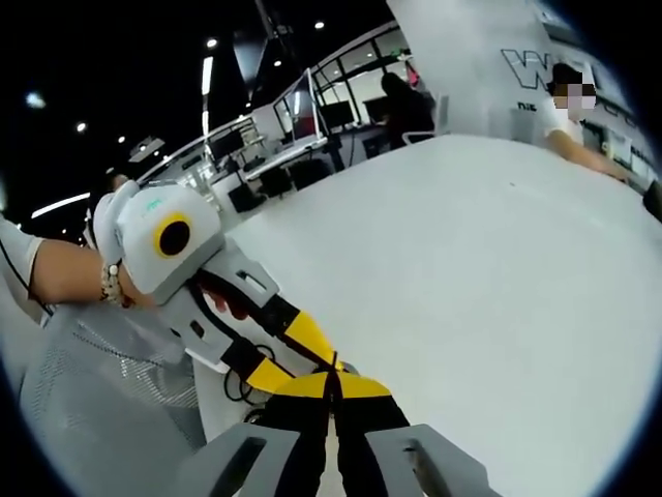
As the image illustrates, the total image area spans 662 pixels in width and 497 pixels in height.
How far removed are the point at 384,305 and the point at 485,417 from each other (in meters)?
0.134

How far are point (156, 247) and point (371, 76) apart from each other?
13.122 ft

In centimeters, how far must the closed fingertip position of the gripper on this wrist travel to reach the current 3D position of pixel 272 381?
4.3

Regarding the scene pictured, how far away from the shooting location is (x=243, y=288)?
143mm

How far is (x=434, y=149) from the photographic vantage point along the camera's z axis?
58.5 cm

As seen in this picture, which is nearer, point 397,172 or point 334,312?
point 334,312

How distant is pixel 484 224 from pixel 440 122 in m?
1.666

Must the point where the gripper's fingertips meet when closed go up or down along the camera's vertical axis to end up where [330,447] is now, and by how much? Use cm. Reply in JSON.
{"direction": "down", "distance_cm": 6.4}

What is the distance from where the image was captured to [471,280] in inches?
7.23

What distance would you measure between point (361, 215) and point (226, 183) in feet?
11.699

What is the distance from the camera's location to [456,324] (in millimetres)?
156

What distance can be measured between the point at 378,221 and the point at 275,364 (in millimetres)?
256

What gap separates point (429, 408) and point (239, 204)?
371.0 cm

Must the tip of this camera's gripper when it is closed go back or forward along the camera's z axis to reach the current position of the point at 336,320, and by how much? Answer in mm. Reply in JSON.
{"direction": "forward", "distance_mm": 74}

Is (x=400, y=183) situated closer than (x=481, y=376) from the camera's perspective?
No

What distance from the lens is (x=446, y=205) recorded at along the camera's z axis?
0.986ft

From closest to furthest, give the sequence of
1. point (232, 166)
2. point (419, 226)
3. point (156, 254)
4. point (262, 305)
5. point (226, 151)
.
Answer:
point (156, 254)
point (262, 305)
point (419, 226)
point (226, 151)
point (232, 166)

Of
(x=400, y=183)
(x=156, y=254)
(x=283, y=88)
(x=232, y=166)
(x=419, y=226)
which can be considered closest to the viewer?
(x=156, y=254)

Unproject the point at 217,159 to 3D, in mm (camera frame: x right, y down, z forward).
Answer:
(-1859, -1649, 2880)

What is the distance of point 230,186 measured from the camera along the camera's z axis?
3197 mm

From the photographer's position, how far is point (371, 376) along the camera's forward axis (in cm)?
14.7

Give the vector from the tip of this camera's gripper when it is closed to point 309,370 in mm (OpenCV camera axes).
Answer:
(-24, 27, 39)

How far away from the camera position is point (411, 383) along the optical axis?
0.435 feet

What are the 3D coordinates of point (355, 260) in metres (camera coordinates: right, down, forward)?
(0.026, -0.003, 0.262)

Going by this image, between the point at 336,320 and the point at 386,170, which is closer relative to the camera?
the point at 336,320

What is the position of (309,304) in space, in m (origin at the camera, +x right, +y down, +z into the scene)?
(-0.025, 0.044, 0.227)

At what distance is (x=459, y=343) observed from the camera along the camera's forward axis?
0.142m
